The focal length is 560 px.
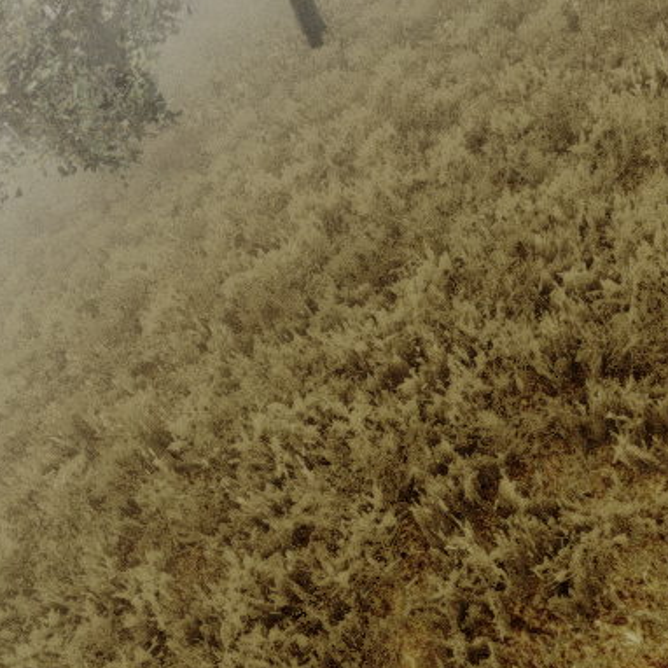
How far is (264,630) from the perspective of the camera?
9.81 ft

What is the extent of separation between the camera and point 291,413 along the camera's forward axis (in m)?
3.97

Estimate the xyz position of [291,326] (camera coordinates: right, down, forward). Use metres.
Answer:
(-0.43, -0.06, 5.23)

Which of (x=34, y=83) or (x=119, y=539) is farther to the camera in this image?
(x=34, y=83)

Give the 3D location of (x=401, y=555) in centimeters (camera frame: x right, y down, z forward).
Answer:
(40, 138, 349)

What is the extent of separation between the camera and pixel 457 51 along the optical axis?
25.9ft

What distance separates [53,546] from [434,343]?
335 cm

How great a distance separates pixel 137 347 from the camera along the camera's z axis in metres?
6.19

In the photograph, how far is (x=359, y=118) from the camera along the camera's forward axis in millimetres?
7179

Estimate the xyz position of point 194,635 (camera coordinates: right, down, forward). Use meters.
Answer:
(-0.95, 2.04, 3.58)

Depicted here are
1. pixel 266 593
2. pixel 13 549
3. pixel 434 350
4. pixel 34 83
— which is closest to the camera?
pixel 266 593

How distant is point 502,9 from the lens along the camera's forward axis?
25.0 ft

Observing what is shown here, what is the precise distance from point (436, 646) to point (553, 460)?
1.28 m

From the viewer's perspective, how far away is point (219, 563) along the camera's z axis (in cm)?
393

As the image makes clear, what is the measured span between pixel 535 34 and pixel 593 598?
641 centimetres

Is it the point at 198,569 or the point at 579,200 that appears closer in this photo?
the point at 198,569

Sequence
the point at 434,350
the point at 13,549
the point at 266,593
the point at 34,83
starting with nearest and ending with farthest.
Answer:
the point at 266,593, the point at 434,350, the point at 13,549, the point at 34,83

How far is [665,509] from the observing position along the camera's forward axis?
3.06 metres

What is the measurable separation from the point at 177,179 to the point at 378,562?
8.04 m

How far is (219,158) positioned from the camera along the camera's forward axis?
8.65 metres

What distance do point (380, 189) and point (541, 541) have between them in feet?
12.4

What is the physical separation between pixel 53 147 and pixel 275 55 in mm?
4741

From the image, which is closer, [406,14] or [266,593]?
[266,593]
